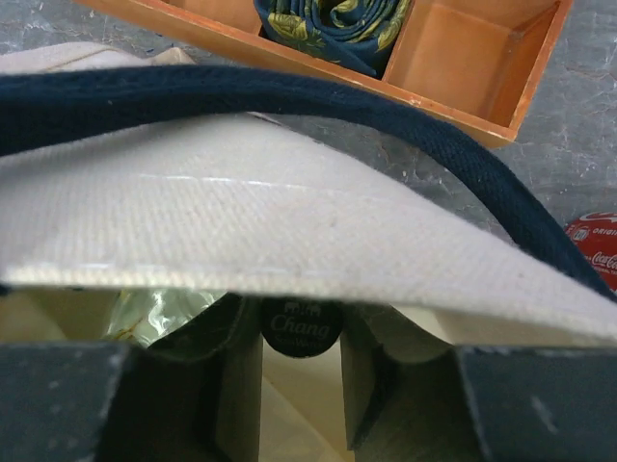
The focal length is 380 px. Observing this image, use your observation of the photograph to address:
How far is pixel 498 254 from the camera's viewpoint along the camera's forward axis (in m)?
0.07

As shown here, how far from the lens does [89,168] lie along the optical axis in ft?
0.22

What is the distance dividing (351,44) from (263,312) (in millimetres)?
184

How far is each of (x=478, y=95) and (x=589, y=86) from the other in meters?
0.08

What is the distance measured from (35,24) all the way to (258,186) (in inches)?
12.77

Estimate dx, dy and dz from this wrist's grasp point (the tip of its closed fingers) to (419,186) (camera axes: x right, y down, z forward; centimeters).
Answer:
(8.5, -5.1, 13.0)

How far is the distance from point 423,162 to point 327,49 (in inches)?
4.37

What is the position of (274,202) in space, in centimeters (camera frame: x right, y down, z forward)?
(-0.6, -0.5, 6.7)

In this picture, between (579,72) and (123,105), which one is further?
(579,72)

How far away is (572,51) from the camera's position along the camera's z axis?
0.27 m

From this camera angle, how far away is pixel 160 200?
0.06 m

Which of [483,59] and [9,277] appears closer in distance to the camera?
[9,277]

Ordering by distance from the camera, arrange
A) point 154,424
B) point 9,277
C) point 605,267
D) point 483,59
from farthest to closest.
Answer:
point 483,59 > point 605,267 > point 9,277 > point 154,424

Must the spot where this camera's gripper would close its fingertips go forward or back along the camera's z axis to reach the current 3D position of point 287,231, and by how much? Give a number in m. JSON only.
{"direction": "back", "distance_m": 0.087}

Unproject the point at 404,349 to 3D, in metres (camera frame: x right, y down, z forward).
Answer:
(0.018, 0.022, 0.070)

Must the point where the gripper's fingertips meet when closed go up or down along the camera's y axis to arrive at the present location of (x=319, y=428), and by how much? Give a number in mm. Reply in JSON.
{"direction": "down", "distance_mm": 137}

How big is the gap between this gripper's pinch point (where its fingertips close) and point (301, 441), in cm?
20.0

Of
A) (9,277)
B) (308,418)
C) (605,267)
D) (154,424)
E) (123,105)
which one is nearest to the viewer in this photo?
(154,424)

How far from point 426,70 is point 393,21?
66 millimetres

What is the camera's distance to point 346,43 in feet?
0.72

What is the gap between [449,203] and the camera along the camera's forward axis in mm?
280

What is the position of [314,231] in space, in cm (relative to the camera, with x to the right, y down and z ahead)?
(0.1, 0.0, 6.4)

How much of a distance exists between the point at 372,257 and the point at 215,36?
0.766ft

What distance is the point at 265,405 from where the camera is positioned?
6.5cm

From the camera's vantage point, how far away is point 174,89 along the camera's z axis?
8.4cm

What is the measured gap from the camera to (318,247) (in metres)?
0.06

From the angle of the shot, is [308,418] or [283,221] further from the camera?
[308,418]
